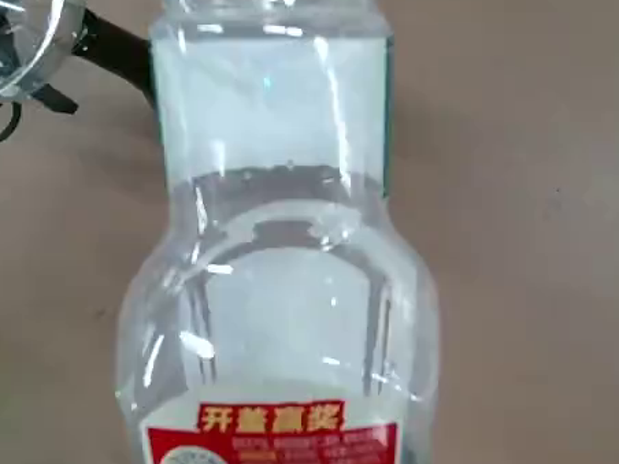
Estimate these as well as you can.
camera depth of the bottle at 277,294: 11.4 centimeters
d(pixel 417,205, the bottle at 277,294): 46.7 centimeters
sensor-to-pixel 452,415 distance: 55.5 centimeters
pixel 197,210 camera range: 13.0 centimeters
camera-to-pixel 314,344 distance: 10.8 centimeters
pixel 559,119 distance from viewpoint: 52.4 centimeters
